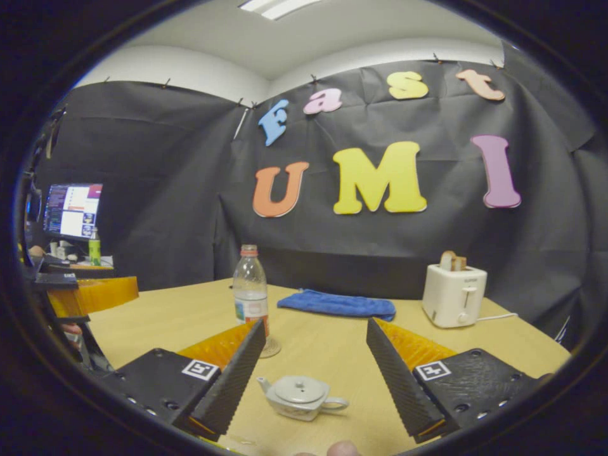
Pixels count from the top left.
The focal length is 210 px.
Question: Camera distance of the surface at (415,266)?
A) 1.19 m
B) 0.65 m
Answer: B) 0.65 m

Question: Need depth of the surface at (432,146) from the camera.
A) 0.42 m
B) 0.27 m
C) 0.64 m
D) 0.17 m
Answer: C) 0.64 m

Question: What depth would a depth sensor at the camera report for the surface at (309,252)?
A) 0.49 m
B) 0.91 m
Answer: B) 0.91 m

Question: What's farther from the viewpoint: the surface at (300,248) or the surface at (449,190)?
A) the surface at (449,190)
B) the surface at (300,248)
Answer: B) the surface at (300,248)

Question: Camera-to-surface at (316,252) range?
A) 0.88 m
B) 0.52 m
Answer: A) 0.88 m

